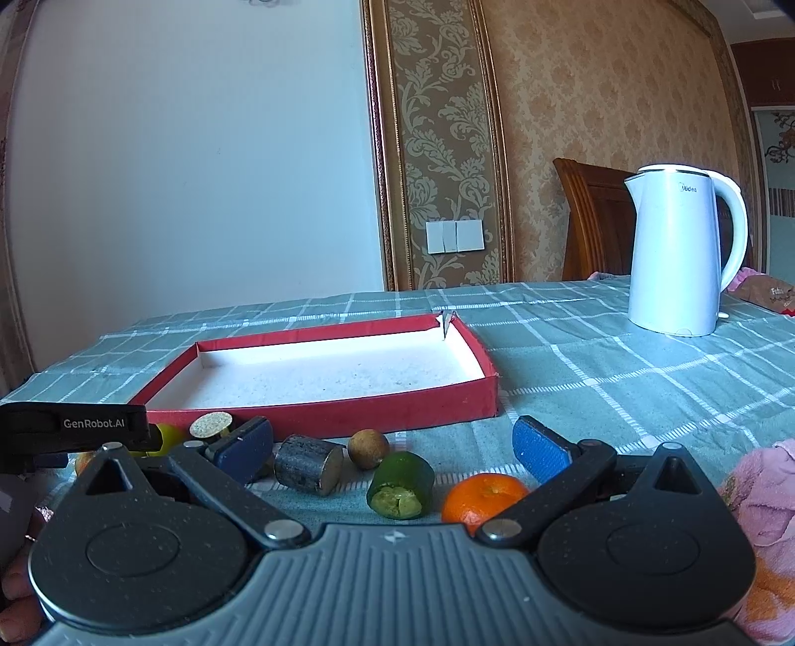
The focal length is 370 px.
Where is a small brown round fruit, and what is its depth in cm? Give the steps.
Position in the image: (367, 448)
Edge pixels: (352, 461), (383, 434)
Span in pixels = sqrt((383 - 352)**2 + (461 - 434)**2) = 41 px
Physical span ~ 2.7 cm
Distance from the camera = focal length * physical span / span in pixels = 370 * 2.7 / 41 = 24.4 cm
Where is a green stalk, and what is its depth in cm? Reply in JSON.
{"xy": [402, 482], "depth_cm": 17.9}
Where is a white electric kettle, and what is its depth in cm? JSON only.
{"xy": [678, 249], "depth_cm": 37.9}
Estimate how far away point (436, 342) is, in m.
0.449
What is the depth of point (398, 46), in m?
0.843
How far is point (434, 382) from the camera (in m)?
0.349
